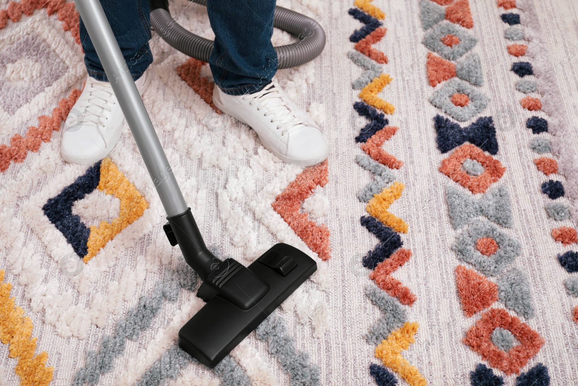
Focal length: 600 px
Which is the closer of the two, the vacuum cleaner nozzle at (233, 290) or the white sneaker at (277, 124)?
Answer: That would be the vacuum cleaner nozzle.
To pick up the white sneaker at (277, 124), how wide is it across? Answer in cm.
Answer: Probably around 10.6 cm.
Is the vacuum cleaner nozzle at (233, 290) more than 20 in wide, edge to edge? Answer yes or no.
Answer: No
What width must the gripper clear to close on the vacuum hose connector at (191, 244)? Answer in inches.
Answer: Probably around 1.6 in.
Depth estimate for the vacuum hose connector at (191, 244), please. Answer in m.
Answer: Approximately 0.998 m.
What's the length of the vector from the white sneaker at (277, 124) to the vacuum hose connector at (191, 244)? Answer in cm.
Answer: roughly 34.2 cm
